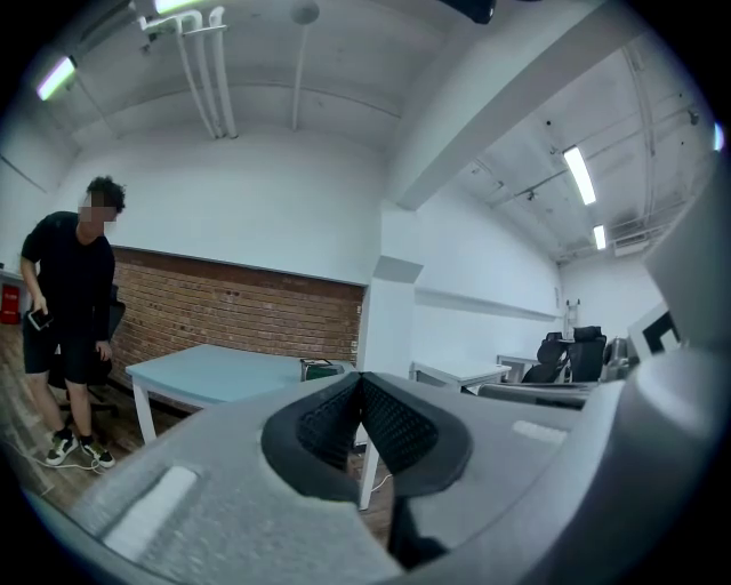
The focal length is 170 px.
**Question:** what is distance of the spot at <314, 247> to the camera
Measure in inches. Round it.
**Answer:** 53 inches

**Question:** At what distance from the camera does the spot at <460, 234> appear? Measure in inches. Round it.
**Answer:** 78 inches

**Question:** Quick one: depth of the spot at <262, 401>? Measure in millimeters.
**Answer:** 65 millimeters

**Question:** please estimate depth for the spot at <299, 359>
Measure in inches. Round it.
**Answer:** 50 inches

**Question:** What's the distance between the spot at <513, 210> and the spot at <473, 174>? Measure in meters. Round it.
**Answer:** 1.32 meters

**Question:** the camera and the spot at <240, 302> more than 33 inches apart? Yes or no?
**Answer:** yes

